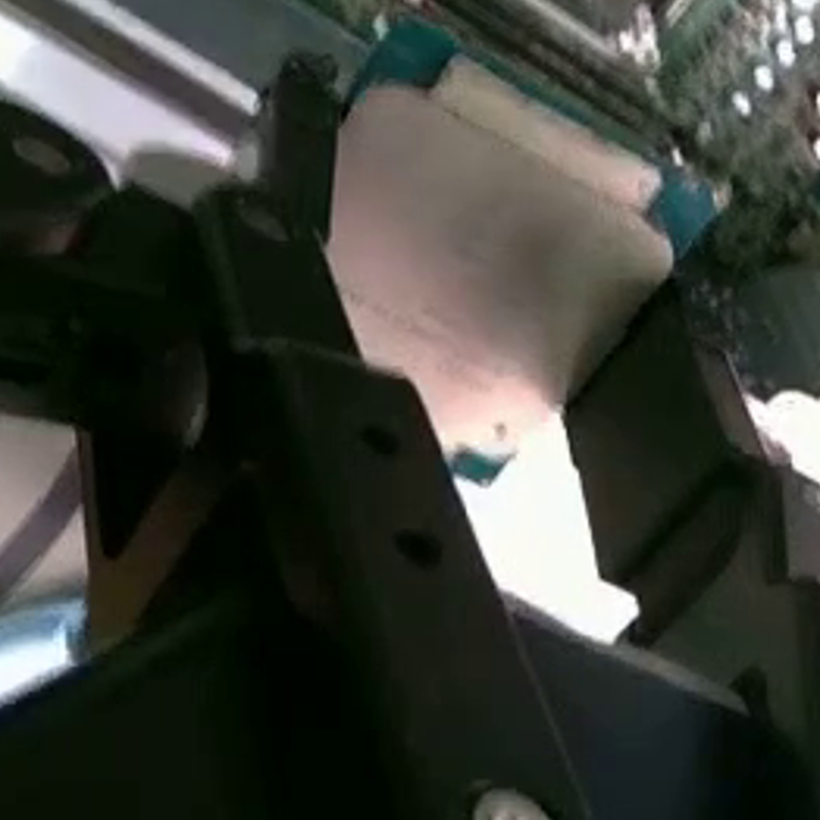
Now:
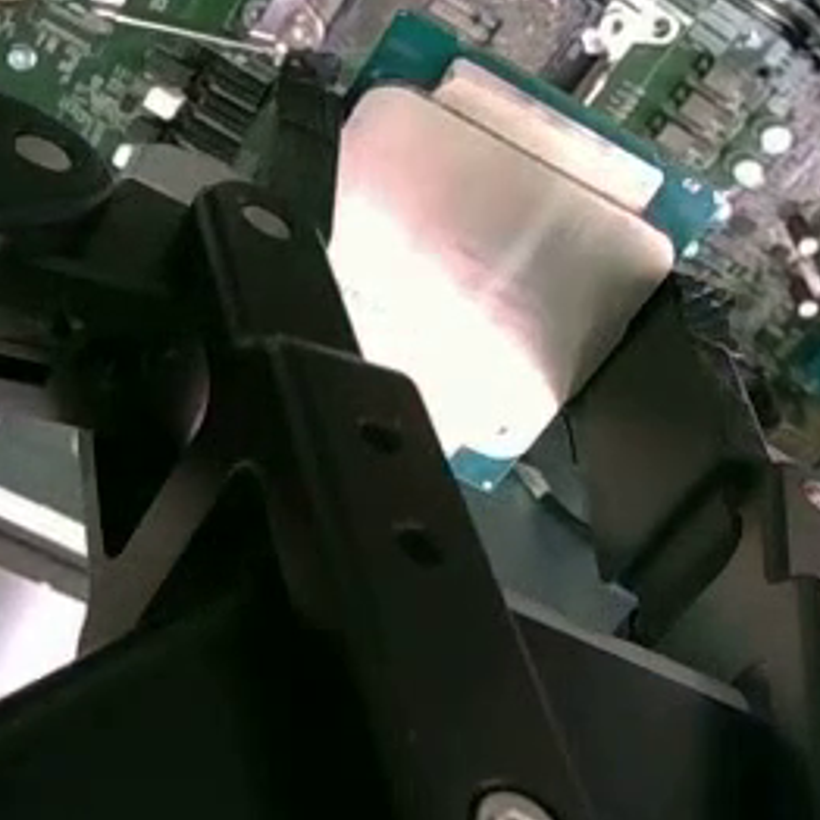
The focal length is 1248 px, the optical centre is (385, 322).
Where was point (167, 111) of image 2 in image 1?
out of view
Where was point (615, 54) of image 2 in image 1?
out of view
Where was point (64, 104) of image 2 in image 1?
out of view
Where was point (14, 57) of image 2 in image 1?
out of view
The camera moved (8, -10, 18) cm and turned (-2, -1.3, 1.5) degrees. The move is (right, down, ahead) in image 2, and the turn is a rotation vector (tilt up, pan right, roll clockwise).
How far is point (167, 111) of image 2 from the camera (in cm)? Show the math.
Match in image 1: out of view, so can't triangulate
Depth by eye: about 34.0 cm
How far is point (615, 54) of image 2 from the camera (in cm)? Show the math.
Match in image 1: out of view, so can't triangulate
Depth by eye: about 33.9 cm
